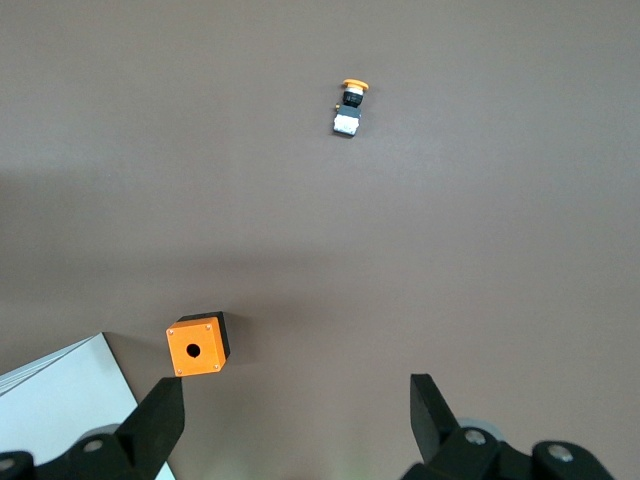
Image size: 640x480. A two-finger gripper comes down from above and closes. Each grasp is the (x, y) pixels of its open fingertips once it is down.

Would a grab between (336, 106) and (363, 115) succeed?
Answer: Yes

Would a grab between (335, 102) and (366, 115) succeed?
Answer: Yes

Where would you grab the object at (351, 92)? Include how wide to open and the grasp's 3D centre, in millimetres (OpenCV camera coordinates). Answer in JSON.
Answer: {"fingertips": [[333, 105], [366, 114]], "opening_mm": 53, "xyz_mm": [42, -202, 591]}

